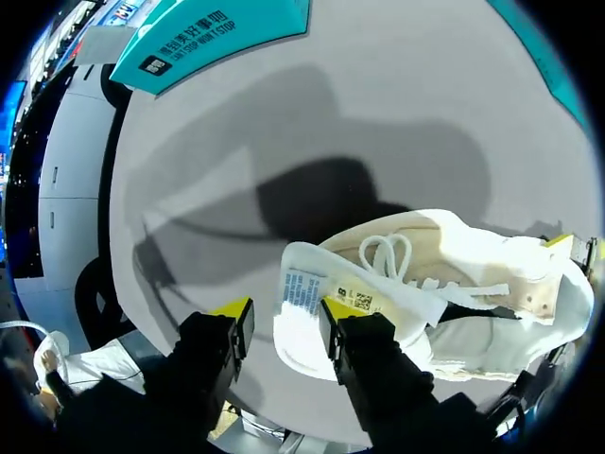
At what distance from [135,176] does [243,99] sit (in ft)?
1.045

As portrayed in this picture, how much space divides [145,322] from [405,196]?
586 mm

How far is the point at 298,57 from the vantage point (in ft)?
0.589

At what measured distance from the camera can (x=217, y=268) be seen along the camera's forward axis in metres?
0.234

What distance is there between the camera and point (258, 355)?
21.9cm

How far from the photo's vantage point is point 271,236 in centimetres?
20.2

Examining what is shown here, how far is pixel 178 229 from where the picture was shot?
0.263m

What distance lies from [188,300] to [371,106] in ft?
1.146

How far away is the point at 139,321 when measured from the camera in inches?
14.84

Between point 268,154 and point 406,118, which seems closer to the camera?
point 406,118

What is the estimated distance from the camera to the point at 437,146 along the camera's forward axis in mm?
136

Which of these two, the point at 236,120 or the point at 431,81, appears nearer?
the point at 431,81

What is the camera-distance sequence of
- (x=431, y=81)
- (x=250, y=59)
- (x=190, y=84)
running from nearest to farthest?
(x=431, y=81) → (x=250, y=59) → (x=190, y=84)

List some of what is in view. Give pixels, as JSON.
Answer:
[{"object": "tongue", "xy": [304, 296]}]

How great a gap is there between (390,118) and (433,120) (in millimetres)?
44

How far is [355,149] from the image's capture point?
0.546ft

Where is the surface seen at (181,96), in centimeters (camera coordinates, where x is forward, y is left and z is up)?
(26.2, 20.6, 23.6)

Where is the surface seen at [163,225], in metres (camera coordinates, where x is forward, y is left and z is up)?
(0.282, 0.221, 0.001)
